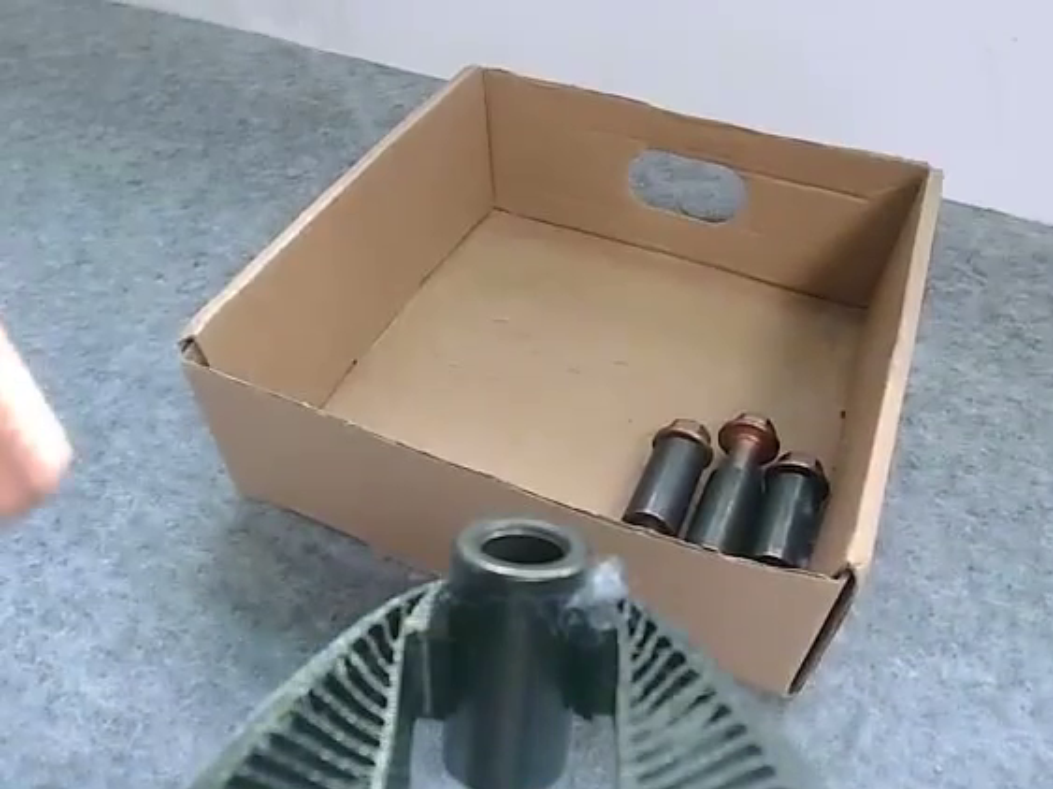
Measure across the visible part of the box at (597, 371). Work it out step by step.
Actual span ≈ 18.7 cm
Opposite edges: (227, 289), (894, 438)
Span in the image = sqrt((894 - 227)^2 + (438 - 289)^2) = 683 px
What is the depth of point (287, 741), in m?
0.090
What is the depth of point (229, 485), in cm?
28.2
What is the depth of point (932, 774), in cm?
22.5
